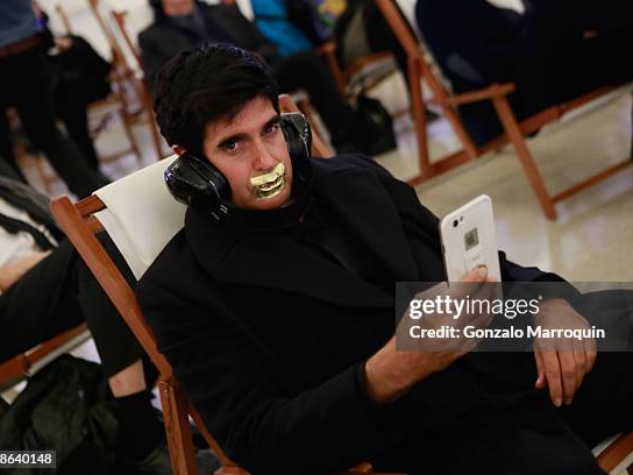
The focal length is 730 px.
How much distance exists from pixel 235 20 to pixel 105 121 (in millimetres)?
1433

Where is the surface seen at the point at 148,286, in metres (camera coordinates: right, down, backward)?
(-0.27, 0.08, -1.18)

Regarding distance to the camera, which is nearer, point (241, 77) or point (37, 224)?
point (241, 77)

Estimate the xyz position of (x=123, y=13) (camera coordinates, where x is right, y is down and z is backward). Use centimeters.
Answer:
(-110, -128, -420)

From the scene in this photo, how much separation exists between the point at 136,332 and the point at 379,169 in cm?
52

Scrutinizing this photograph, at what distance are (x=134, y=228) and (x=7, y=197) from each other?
2.97ft

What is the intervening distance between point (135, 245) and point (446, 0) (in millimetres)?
1694

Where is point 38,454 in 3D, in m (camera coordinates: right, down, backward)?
(-0.60, 0.47, -1.59)

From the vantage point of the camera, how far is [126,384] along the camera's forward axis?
1.66 m

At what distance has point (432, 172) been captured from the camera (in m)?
3.06

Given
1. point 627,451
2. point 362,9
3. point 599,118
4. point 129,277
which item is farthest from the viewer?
point 362,9

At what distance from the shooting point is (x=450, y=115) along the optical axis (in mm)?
2773

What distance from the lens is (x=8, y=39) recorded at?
2.68 m

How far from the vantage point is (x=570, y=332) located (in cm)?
109

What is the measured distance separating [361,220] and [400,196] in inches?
5.1

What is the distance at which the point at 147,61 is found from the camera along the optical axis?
3.68m

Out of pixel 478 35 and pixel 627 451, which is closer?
pixel 627 451

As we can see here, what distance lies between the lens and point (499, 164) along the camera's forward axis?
322cm

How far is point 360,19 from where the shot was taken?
165 inches

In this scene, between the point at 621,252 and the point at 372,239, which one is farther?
the point at 621,252

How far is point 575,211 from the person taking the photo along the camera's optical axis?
8.51ft

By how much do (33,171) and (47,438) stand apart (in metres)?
4.34

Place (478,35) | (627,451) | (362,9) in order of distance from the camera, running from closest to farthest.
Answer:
(627,451), (478,35), (362,9)
